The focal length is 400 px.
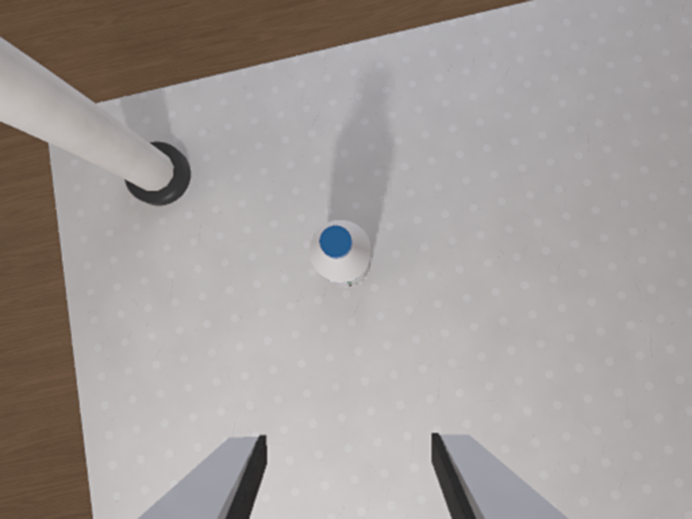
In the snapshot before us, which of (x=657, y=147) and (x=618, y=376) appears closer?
(x=618, y=376)

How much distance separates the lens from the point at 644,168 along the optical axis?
1.789 feet

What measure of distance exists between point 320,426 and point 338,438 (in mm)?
28

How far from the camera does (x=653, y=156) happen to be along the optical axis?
1.793 feet

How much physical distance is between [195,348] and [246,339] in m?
0.072

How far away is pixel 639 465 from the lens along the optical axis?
1.641ft

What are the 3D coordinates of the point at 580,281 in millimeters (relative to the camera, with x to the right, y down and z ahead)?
(310, 30, 531)

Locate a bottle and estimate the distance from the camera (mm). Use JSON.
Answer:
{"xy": [339, 248], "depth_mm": 365}

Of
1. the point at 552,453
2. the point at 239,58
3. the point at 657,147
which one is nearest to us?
the point at 552,453

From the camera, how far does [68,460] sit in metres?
1.403

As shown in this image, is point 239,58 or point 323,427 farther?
point 239,58

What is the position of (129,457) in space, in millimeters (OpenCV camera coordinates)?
(-290, 265, 536)

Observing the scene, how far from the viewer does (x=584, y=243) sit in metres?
0.537

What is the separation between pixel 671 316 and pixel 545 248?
0.178m

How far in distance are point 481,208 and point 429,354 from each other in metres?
0.211

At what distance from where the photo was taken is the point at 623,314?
523mm

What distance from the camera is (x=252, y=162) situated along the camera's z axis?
0.578 metres

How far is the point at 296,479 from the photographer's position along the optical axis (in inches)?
20.52
